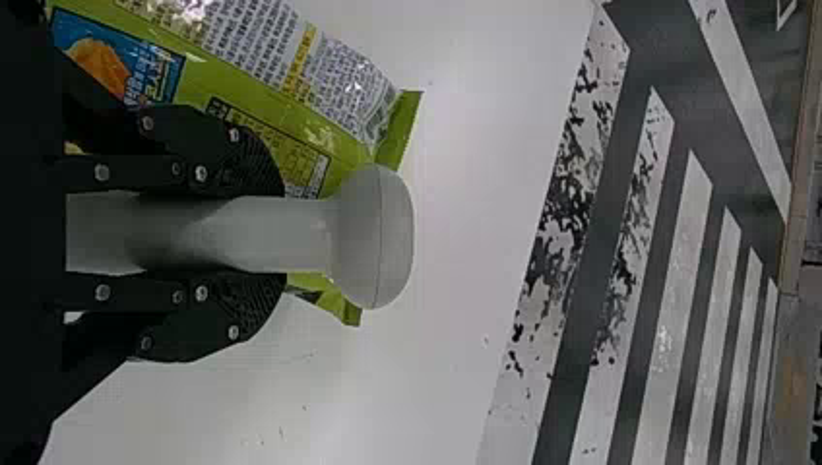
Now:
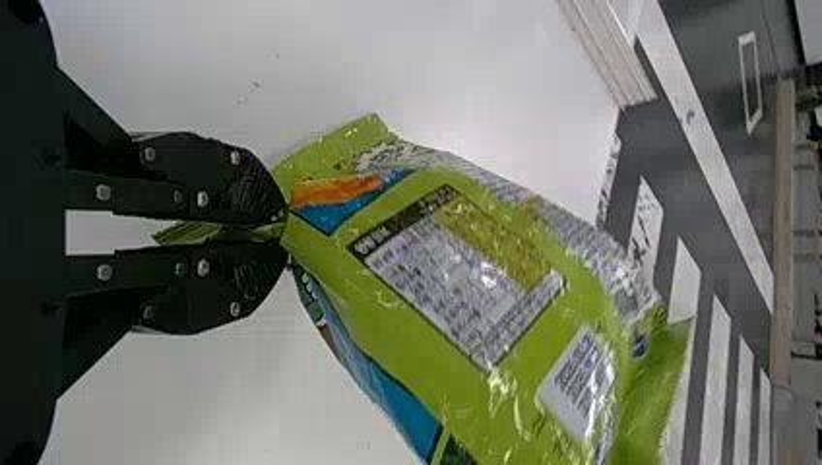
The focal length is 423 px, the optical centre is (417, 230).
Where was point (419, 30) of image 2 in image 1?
out of view
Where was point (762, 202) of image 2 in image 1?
[786, 106]
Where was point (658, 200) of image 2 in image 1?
[668, 111]
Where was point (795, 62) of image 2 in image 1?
out of view
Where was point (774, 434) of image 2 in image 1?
[776, 337]
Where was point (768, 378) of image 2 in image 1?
[776, 286]
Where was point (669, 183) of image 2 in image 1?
[682, 90]
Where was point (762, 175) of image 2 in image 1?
[789, 76]
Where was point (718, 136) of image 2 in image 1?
[741, 36]
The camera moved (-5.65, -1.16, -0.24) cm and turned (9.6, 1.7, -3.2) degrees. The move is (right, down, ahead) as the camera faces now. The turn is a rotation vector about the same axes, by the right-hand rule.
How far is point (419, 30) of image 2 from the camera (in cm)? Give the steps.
Same point in image 1: out of view, so can't triangulate
Estimated depth ≈ 33.8 cm
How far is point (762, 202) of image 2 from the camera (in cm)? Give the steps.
Same point in image 1: (786, 106)
Lens distortion: small
Corrected for the turn = (786, 106) rotated by (-9.6, -1.7, 3.2) degrees = (758, 201)
Shift in x = 758 − 762 = -4 px, too small to triangulate
Estimated depth ≈ 513.0 cm
